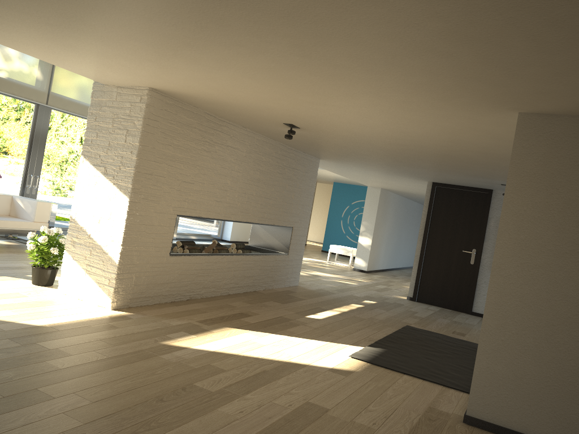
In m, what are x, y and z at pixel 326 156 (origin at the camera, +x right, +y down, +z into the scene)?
(0.53, -0.77, 7.16)

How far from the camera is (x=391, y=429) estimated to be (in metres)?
2.82

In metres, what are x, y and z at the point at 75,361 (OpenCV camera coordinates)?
(-1.29, 0.91, 3.01)

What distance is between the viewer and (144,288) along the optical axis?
465 cm

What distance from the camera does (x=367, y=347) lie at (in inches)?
178

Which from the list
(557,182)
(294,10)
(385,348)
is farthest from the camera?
(385,348)

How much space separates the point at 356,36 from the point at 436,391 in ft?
8.59

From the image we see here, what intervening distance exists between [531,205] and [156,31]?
2.40m

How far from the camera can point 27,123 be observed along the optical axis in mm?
7740

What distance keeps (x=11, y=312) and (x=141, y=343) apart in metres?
1.06

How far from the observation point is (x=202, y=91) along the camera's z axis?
413cm

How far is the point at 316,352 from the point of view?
13.5ft

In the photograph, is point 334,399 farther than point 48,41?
No

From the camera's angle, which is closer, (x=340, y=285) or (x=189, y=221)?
(x=340, y=285)

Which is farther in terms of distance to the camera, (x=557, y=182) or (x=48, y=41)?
(x=48, y=41)

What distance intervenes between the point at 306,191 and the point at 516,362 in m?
4.70

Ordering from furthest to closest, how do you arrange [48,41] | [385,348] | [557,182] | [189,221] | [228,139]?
[189,221] > [228,139] > [385,348] > [48,41] > [557,182]

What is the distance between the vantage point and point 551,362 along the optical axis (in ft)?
9.55

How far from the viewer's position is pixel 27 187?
786cm

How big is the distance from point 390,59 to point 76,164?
24.3ft

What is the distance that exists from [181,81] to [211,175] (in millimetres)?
1539

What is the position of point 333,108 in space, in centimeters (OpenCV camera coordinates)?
(34, -79, 389)

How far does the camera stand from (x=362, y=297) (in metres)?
7.56
